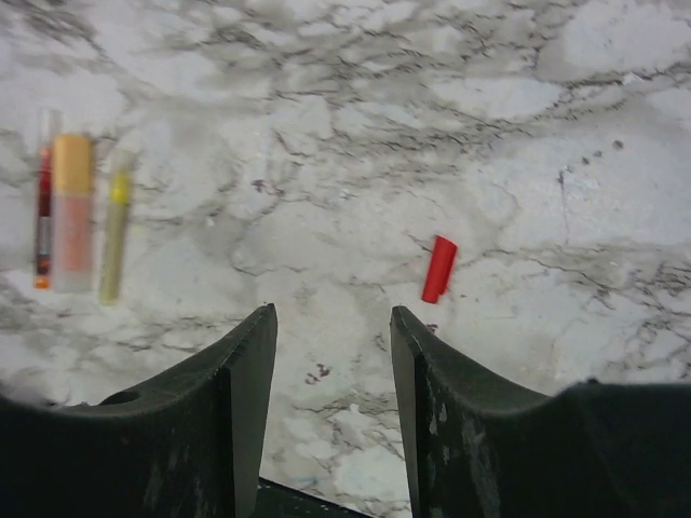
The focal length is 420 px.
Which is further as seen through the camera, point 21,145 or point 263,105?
point 21,145

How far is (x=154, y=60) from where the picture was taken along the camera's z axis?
30.5 centimetres

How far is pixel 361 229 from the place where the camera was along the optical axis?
280mm

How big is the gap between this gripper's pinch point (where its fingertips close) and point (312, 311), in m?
0.144

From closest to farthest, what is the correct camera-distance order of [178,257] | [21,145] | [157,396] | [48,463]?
[48,463] < [157,396] < [178,257] < [21,145]

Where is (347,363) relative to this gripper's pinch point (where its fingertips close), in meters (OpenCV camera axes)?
(0.005, 0.049, 0.139)

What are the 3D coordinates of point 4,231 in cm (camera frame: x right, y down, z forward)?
(-28.6, -2.6, 34.7)

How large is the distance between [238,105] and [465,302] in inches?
8.04

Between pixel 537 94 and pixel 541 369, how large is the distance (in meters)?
0.167

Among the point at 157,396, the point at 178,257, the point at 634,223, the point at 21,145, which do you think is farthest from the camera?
the point at 21,145

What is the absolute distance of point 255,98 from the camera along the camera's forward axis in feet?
0.952

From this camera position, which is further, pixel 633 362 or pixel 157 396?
pixel 633 362

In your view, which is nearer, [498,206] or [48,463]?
[48,463]

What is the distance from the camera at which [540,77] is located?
24.9 centimetres

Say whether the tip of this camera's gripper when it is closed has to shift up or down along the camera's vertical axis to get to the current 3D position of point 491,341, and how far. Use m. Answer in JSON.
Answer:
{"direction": "down", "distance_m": 0.031}

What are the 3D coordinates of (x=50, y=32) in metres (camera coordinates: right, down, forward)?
(-0.231, -0.178, 0.324)

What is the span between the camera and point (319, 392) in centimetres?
29.4

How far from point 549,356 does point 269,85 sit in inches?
9.97

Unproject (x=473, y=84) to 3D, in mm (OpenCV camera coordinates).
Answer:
(76, -109, 258)

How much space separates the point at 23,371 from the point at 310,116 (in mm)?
322

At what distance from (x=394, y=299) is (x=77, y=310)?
25.5 centimetres

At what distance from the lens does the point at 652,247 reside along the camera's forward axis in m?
0.242

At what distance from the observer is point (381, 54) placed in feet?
0.882

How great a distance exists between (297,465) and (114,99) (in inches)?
11.91

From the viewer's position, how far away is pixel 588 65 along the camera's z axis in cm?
24.3

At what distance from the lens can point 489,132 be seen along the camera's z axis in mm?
258

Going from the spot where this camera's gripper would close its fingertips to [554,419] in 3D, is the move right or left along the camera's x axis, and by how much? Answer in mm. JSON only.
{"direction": "right", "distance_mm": 24}
